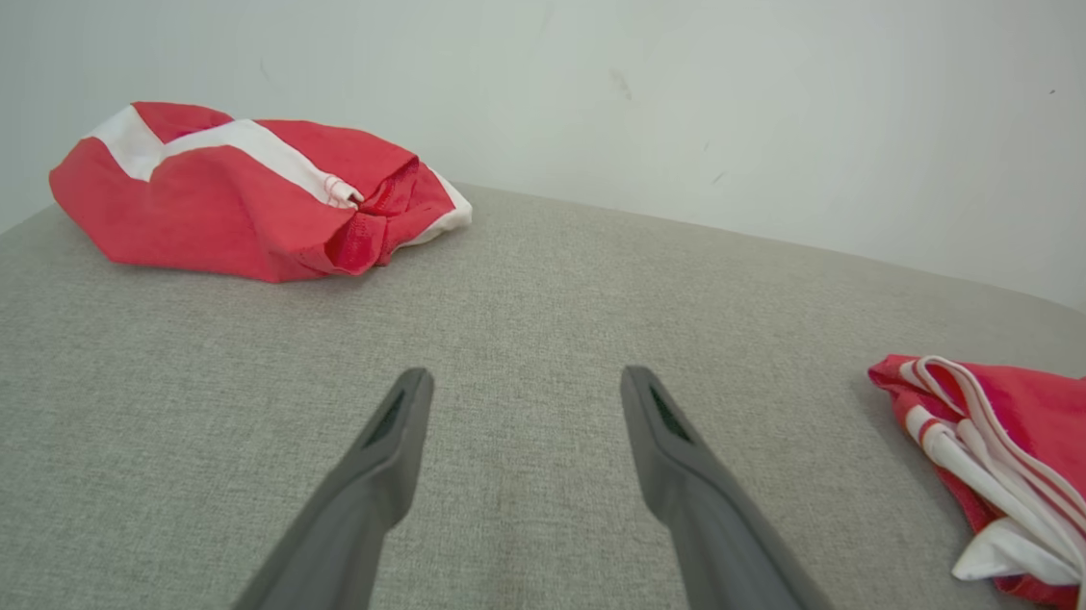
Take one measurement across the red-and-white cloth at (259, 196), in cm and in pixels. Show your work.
Real size ≈ 24.7 cm
Opposite edges: (52, 170), (468, 224)
Size in pixels = √((468 − 52)² + (224 − 170)²) = 419 px
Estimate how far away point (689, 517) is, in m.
0.069
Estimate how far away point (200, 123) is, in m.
0.323
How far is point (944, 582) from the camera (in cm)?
17.7
